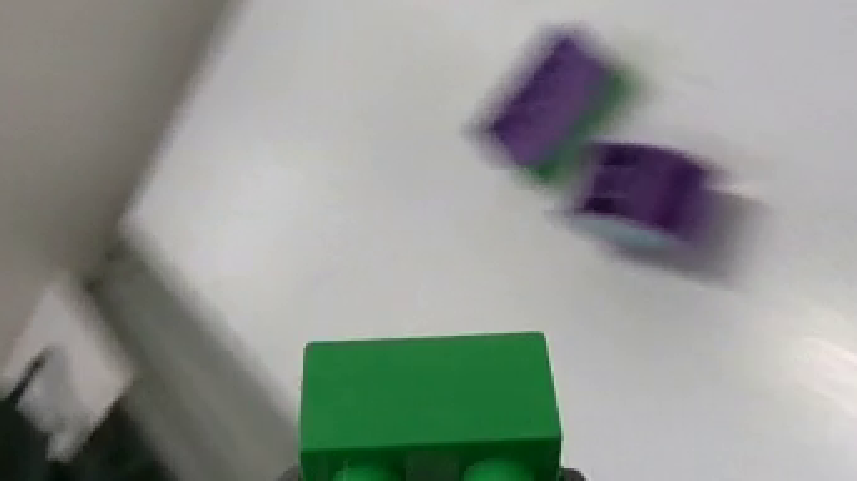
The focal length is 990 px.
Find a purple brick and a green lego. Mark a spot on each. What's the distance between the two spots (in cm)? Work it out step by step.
Purple brick: at (562, 88), depth ≈ 42.1 cm
Green lego: at (429, 434), depth ≈ 11.9 cm
Offset in the image plane ≈ 13.3 cm
Depth offset = 42.1 - 11.9 = 30.2 cm
Total distance = √(offset in the image plane² + depth offset²) = √(13.3² + 30.2²) = 33.0 cm
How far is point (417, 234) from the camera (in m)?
0.505
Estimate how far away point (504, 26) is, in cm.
50.2
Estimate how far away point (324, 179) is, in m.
0.577
